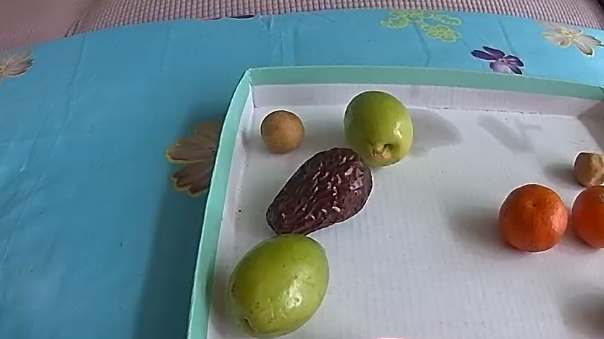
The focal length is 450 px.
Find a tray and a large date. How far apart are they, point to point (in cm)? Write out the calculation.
Tray: at (212, 237), depth ~ 20.1 cm
Large date: at (322, 192), depth ~ 21.3 cm
Gap across the image ~ 5.5 cm
Depth gap = 21.3 - 20.1 = 1.2 cm
Distance = sqrt(gap across the image**2 + depth gap**2) = sqrt(5.5**2 + 1.2**2) = 5.6 cm
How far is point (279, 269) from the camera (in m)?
0.18
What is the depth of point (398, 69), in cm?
28.6
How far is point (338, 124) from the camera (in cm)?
28.9
